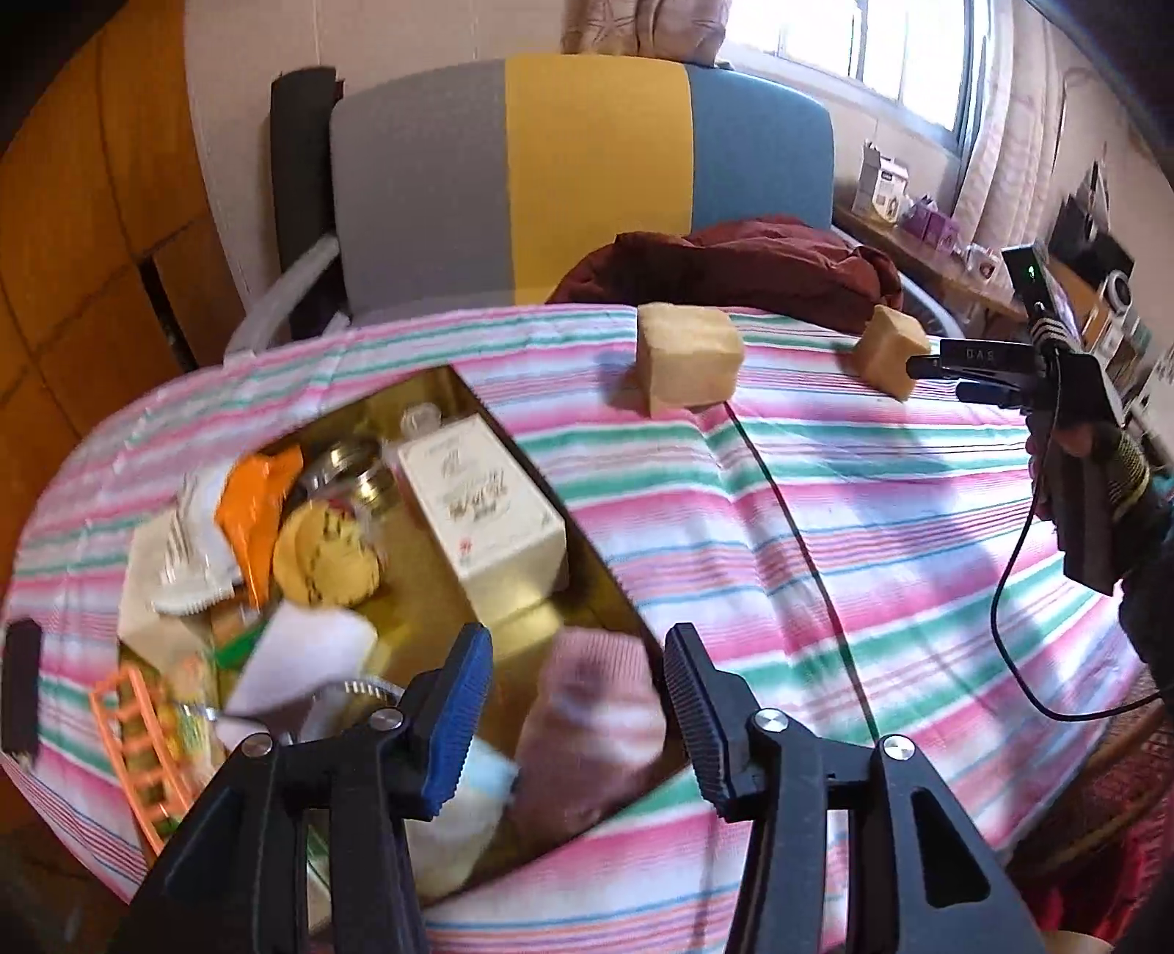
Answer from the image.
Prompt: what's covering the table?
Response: A striped cloth in pink, green, blue and white covers it.

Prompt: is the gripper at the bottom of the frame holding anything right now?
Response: No, its jaws are open with nothing gripped between them.

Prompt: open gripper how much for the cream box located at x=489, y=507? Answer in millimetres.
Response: 53 millimeters

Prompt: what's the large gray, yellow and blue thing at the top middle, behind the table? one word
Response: Chair

